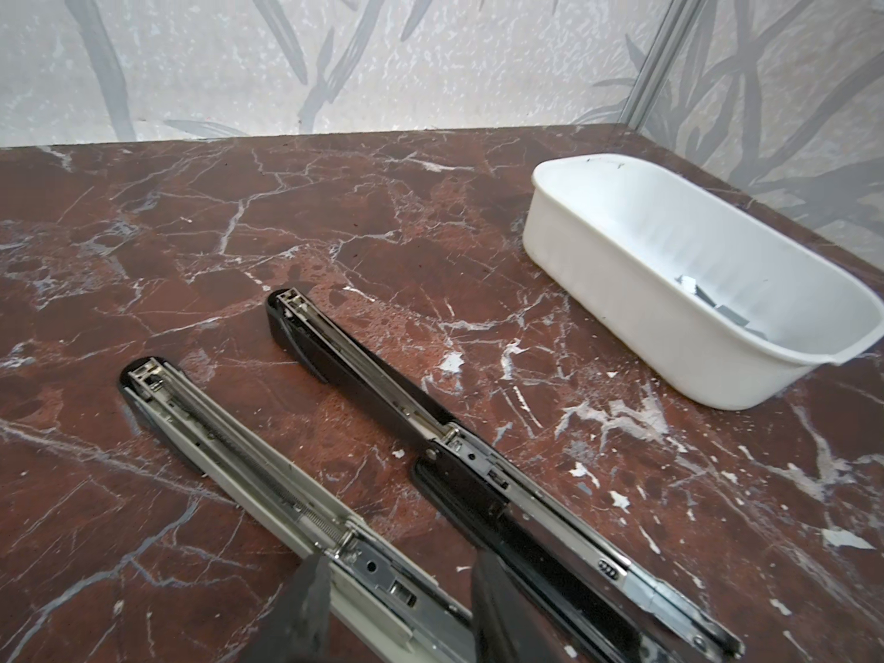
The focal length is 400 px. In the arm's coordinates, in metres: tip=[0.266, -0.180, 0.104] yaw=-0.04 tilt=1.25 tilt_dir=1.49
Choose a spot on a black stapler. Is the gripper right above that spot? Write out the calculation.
Black stapler: pixel (368, 377)
Going straight down, the gripper lands at: (367, 661)
Error right in the image ≈ -0.008 m
Error up in the image ≈ 0.117 m
Image right, in the arm's axes = (cos(yaw), sin(yaw)) = (cos(-0.04), sin(-0.04)) = (0.999, -0.040)
Image up, in the arm's axes = (-sin(yaw), cos(yaw)) = (0.040, 0.999)
Move = error right × image right + error up × image up = -0.008 × (0.999, -0.040) + 0.117 × (0.040, 0.999) = (-0.003, 0.117) m
Target = tip + move = (0.266, -0.180) + (-0.003, 0.117) = (0.263, -0.063) m
Distance to move = √((-0.003)² + 0.117²) = 0.117 m
Lined up (within 0.02 m)? 0.117 ≥ 0.02, so no
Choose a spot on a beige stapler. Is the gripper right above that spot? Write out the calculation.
Beige stapler: pixel (229, 450)
Going straight down, the gripper lands at: (367, 661)
Error right in the image ≈ -0.070 m
Error up in the image ≈ 0.069 m
Image right, in the arm's axes = (cos(yaw), sin(yaw)) = (cos(-0.04), sin(-0.04)) = (0.999, -0.040)
Image up, in the arm's axes = (-sin(yaw), cos(yaw)) = (0.040, 0.999)
Move = error right × image right + error up × image up = -0.070 × (0.999, -0.040) + 0.069 × (0.040, 0.999) = (-0.067, 0.072) m
Target = tip + move = (0.266, -0.180) + (-0.067, 0.072) = (0.199, -0.108) m
Distance to move = √((-0.067)² + 0.072²) = 0.098 m
Lined up (within 0.02 m)? 0.098 ≥ 0.02, so no
